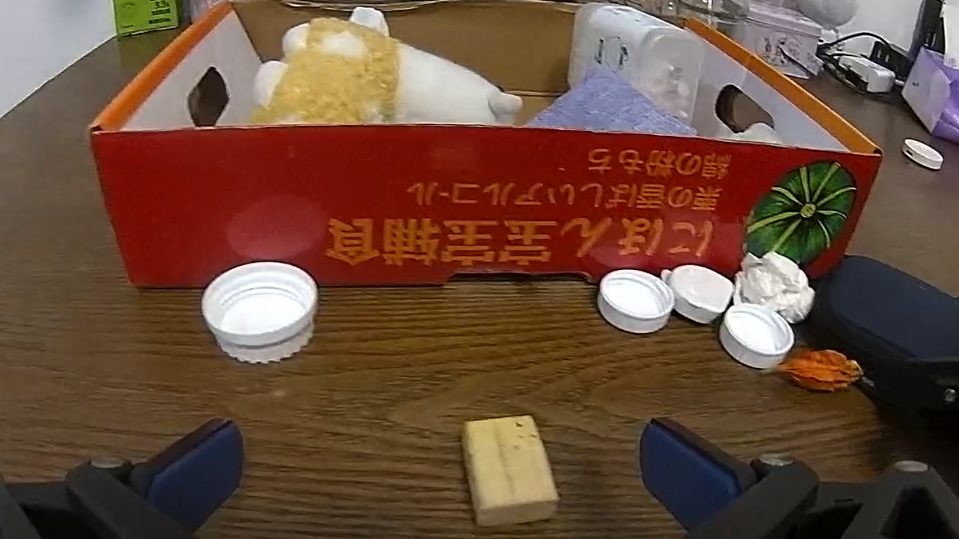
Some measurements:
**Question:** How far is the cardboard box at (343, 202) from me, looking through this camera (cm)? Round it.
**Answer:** Close to 22 cm.

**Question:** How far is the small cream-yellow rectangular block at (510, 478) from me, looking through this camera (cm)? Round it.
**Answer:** Close to 17 cm.

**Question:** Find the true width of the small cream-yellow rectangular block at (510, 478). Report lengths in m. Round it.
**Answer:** 0.02 m

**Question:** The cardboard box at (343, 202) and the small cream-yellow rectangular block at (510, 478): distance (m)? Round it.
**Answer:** ~0.11 m

